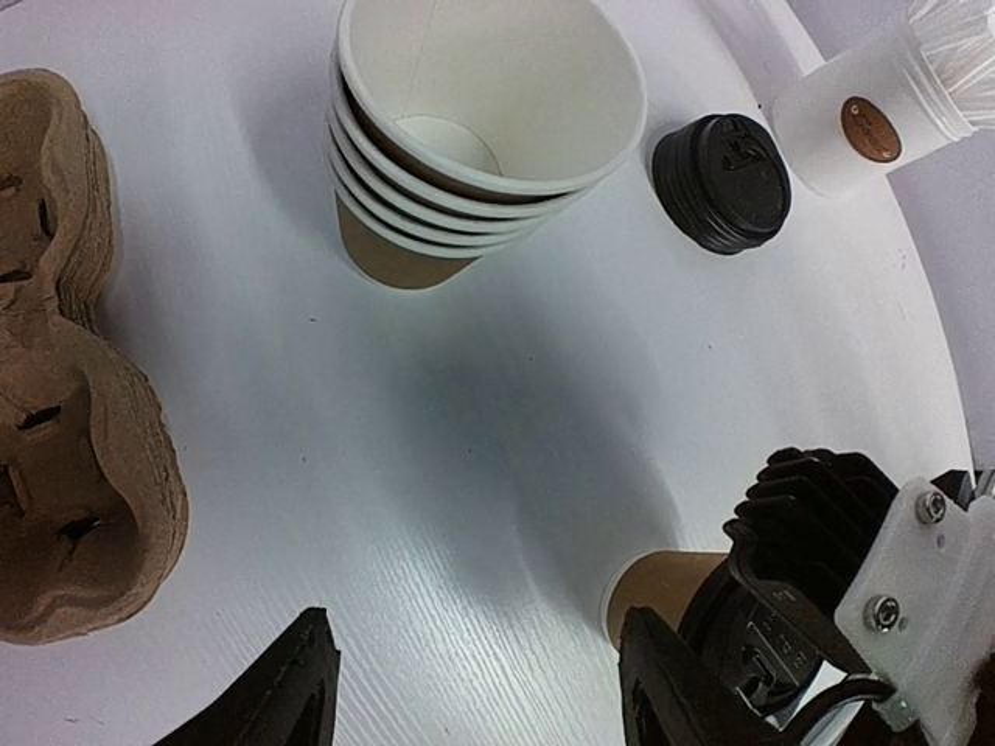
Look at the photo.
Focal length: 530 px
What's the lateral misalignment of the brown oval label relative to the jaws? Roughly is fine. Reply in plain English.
28 centimetres right, approximately.

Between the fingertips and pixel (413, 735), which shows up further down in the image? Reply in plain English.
Pixel (413, 735) is further down in the image.

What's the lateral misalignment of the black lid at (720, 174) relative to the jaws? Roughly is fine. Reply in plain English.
14 centimetres right, approximately.

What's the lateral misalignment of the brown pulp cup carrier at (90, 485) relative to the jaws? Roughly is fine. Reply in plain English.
15 centimetres left, approximately.

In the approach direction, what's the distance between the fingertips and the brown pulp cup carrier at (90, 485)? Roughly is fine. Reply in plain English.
Around 6 centimetres to go.

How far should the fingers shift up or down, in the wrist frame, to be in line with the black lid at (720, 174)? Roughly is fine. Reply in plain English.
A correction of 7 centimetres up.

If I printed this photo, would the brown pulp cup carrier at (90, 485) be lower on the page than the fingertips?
No.

